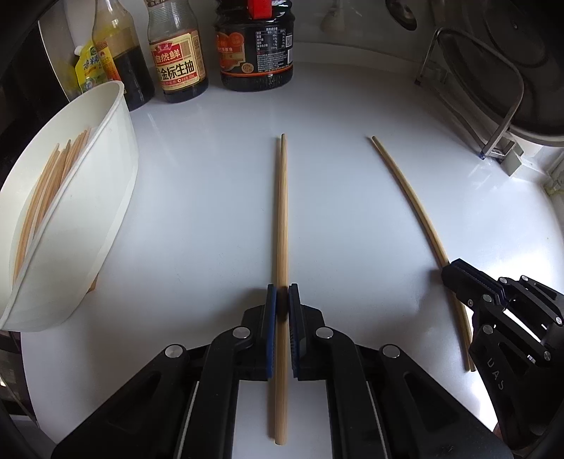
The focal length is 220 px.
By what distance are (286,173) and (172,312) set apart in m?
0.134

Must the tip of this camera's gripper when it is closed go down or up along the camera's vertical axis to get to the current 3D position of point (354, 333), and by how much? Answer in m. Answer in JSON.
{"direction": "down", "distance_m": 0.025}

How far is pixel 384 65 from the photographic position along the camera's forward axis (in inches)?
11.29

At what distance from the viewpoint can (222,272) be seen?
13.4 cm

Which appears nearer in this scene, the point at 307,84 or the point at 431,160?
the point at 431,160

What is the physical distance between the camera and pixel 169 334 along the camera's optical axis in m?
0.115

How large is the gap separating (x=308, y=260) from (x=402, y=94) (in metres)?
0.324

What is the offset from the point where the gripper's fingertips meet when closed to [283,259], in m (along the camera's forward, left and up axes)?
(0.005, -0.001, 0.020)

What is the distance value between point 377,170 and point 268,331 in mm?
164

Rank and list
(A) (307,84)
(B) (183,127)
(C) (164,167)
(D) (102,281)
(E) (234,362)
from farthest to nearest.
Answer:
(A) (307,84)
(B) (183,127)
(C) (164,167)
(D) (102,281)
(E) (234,362)

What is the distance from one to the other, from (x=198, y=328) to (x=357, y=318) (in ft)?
0.328

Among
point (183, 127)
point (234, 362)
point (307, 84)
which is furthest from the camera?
point (307, 84)

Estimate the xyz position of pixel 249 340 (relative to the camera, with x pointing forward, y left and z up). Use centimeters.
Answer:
(7.2, 1.2, -3.8)

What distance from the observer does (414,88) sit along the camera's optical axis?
0.905ft

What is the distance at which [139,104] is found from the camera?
233 mm

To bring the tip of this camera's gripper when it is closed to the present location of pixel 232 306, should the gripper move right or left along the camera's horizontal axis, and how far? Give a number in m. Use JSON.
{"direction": "left", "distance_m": 0.030}

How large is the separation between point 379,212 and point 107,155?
203 millimetres

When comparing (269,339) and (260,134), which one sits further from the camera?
(260,134)

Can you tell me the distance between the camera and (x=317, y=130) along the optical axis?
0.196 m

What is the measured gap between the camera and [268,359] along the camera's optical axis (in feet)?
0.216

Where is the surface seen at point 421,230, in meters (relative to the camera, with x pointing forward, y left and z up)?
(0.150, -0.114, 0.005)

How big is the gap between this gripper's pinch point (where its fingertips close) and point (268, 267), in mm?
18

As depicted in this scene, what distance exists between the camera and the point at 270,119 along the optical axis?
202 mm

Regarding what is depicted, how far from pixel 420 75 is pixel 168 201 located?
0.475m

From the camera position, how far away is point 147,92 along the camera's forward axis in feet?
0.753

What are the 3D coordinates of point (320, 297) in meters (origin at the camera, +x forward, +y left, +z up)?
(0.129, -0.024, -0.038)

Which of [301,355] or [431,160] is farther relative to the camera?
[431,160]
